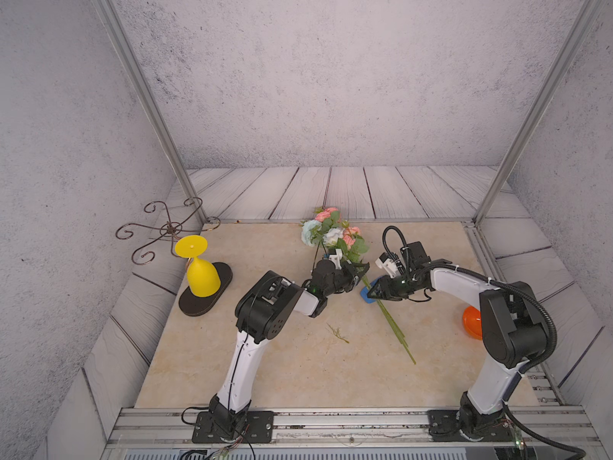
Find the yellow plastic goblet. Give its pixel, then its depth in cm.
(204, 282), 76.8 cm
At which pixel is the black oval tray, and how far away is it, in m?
(190, 304), 0.960 m
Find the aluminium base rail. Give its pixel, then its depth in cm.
(355, 428), 75.9 cm
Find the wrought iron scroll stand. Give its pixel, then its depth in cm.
(169, 228), 76.9 cm
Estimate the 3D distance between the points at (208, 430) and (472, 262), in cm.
101.1
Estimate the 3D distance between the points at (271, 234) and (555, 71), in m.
1.052
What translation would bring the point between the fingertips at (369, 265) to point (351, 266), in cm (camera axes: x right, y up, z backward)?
-6.1, 0.1, 4.2
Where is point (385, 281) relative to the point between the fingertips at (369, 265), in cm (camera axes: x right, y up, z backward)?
2.8, -3.5, 13.0
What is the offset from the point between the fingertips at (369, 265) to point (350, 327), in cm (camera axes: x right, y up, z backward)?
-6.6, -19.7, 3.8
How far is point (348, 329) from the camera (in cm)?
92.5
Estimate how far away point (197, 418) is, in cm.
75.8
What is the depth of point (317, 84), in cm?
86.6
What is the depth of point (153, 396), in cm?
80.4
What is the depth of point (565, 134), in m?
0.819
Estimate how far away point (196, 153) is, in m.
1.033
